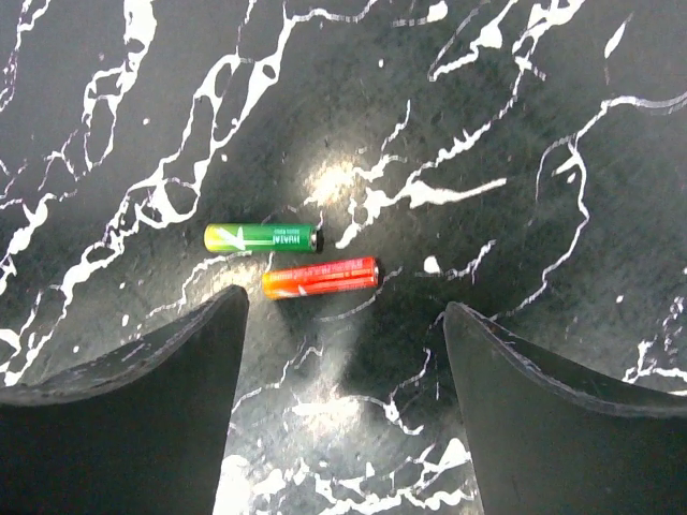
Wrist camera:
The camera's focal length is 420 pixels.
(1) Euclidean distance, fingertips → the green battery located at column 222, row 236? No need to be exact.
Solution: About 6 cm.
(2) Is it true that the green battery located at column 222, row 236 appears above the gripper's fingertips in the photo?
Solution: Yes.
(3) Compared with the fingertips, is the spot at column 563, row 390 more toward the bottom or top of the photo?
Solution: Bottom.
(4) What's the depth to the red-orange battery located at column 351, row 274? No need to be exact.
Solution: About 15 cm.
